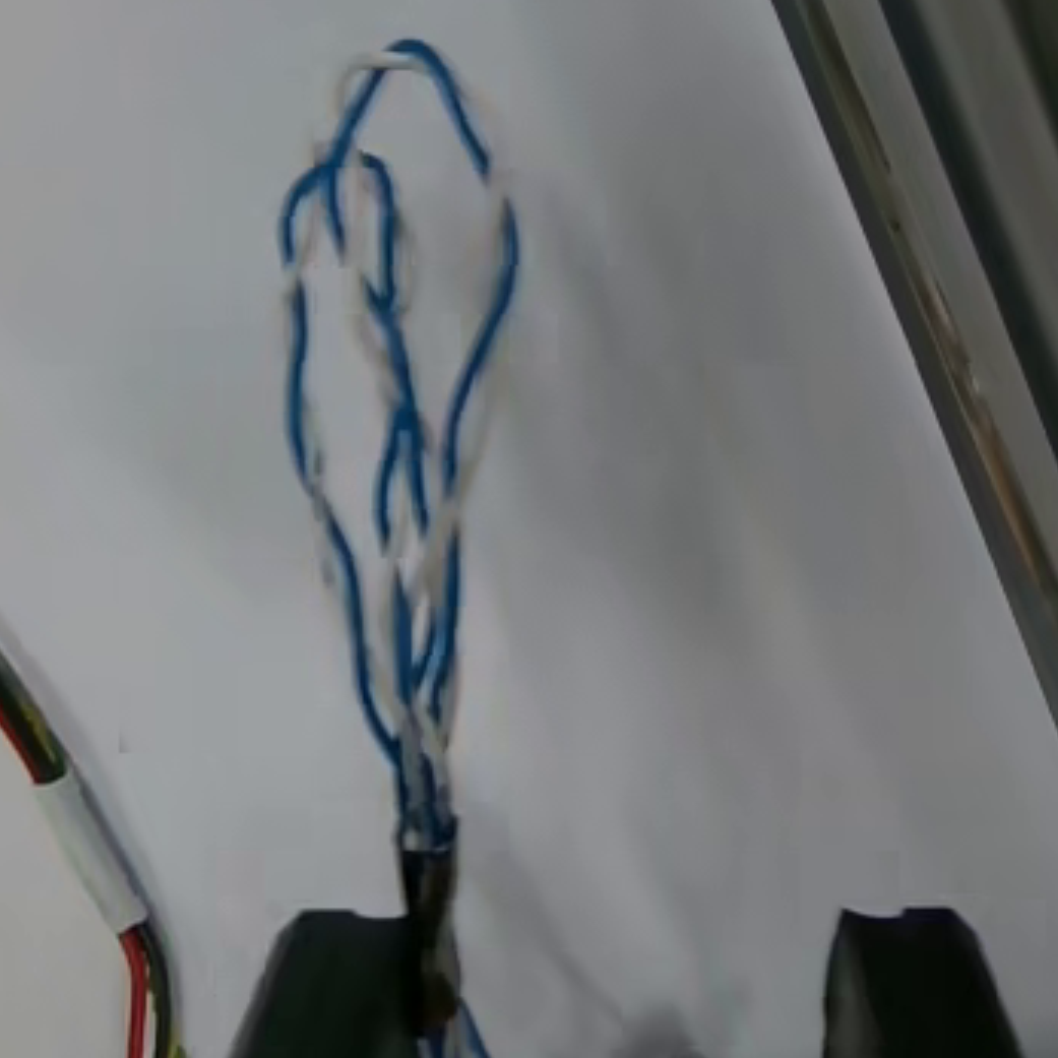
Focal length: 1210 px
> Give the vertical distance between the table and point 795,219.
0.0 cm
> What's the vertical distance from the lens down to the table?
11.3 cm
